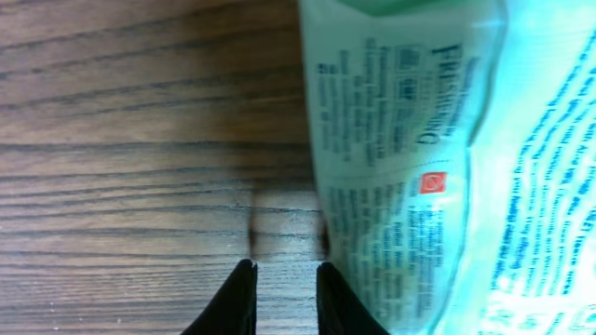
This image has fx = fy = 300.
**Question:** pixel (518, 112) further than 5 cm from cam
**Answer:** yes

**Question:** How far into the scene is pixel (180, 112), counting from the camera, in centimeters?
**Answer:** It's about 8.3 cm away.

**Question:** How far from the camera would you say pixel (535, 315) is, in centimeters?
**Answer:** The depth is 10.4 cm.

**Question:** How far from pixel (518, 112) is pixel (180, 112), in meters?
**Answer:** They're about 0.090 m apart.

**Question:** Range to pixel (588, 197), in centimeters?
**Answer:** About 8.6 cm from the camera.

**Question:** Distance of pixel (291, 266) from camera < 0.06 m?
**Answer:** no

